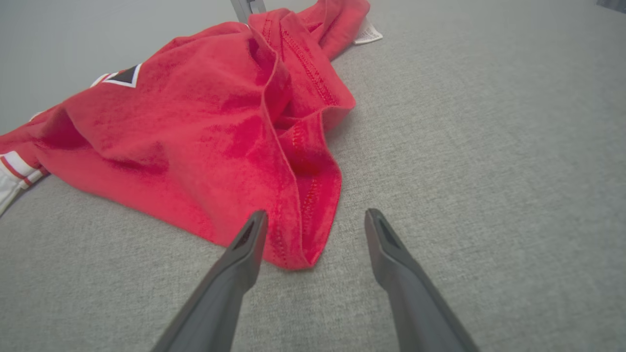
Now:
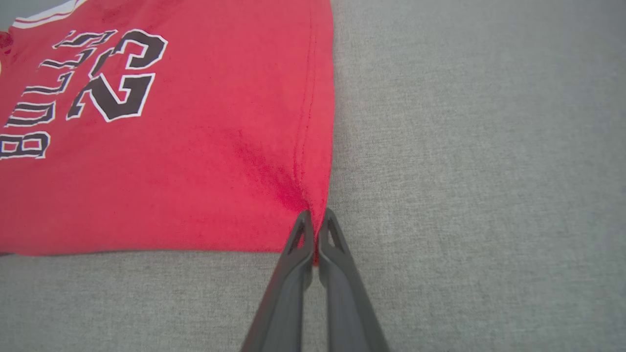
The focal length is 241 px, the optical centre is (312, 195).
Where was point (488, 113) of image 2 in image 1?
[491, 51]
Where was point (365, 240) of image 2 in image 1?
[433, 143]
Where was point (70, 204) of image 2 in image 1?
[128, 188]
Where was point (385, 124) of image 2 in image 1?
[412, 73]
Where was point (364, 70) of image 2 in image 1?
[380, 51]
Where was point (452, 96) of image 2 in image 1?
[457, 49]
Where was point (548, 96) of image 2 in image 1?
[531, 34]
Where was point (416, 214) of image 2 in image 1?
[469, 116]
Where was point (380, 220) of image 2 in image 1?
[440, 127]
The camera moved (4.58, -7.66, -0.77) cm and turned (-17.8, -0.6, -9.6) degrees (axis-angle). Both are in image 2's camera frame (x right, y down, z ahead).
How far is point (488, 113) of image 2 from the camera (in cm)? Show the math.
Match in image 1: (491, 51)
Lens distortion: too large to triangulate
Depth by eye ≈ 13.4 cm
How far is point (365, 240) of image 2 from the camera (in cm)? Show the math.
Match in image 1: (433, 143)
Lens distortion: small
With the camera's turn undone = (433, 143) rotated by (17.8, 0.6, 9.6) degrees = (465, 81)
Parallax in y = 81 − 240 = -159 px
Pixels from centre = 81 − 195 = -114 px
Depth = (focal length × move down − pixels from centre × move ahead) ÷ parallax = (241 × (-7.66) − (-114) × (-0.77)) ÷ (-159) = (-1846.06 − 87.78) ÷ (-159) = -1933.84 ÷ (-159) = 12.2 cm
